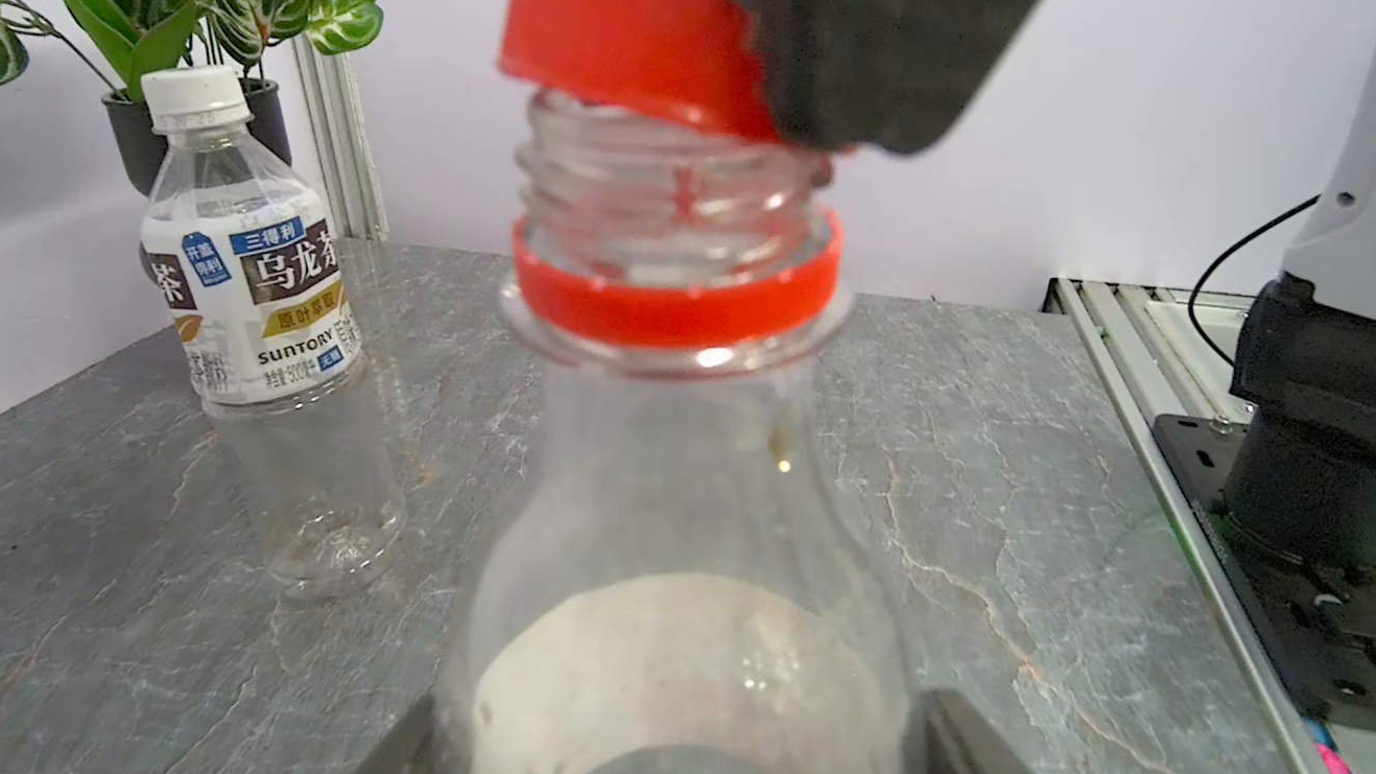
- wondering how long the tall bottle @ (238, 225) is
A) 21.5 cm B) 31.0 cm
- A
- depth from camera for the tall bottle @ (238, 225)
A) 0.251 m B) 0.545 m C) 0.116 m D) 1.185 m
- A
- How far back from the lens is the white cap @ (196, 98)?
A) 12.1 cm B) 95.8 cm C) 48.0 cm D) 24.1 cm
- D
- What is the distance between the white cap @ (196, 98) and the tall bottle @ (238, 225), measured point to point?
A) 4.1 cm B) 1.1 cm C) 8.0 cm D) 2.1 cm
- A
